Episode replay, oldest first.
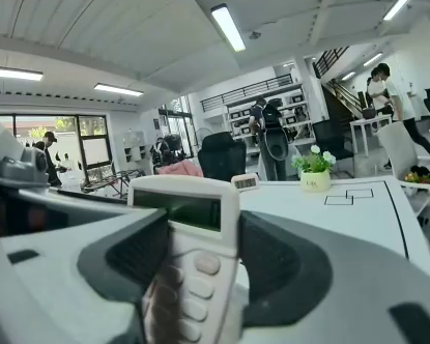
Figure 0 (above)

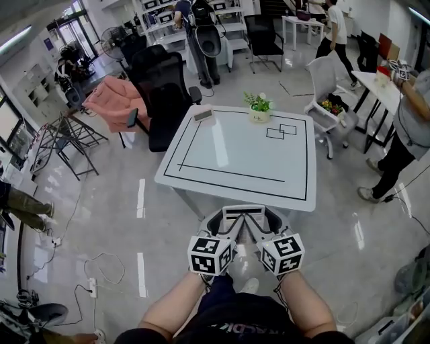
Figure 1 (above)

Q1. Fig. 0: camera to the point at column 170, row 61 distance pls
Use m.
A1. 2.54

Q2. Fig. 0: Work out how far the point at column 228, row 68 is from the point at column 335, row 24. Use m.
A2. 2.66

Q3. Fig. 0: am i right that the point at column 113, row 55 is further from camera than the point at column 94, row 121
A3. no

